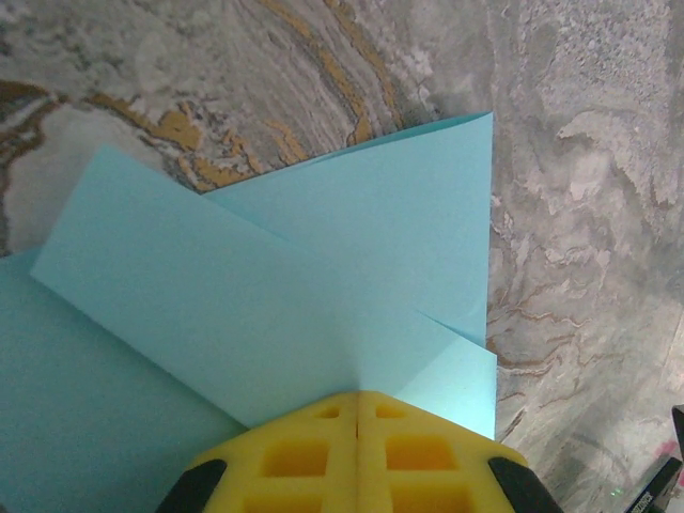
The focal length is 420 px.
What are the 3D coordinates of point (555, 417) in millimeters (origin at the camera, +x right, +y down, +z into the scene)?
(88, 68, 176)

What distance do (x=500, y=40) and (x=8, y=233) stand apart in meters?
0.093

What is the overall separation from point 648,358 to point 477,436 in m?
0.235

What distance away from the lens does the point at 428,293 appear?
0.308 ft

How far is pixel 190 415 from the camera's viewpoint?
6.9 centimetres

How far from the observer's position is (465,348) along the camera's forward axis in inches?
4.25

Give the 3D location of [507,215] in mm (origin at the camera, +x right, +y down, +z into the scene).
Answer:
(41, -11, 109)

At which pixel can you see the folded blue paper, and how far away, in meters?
[267, 289], 0.069 meters

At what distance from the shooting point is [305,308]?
7.5cm

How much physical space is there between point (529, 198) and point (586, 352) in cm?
9.9

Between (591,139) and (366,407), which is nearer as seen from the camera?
(366,407)

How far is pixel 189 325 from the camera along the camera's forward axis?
6.3 centimetres

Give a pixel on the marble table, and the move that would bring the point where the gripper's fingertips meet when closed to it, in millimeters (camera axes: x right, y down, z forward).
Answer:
[577, 160], offset (67, -64, 30)

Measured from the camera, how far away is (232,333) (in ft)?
0.223

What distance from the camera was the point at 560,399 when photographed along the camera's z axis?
0.174m

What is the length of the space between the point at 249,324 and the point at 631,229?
0.533 feet

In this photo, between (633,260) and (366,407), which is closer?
(366,407)

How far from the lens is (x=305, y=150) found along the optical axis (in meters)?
0.068
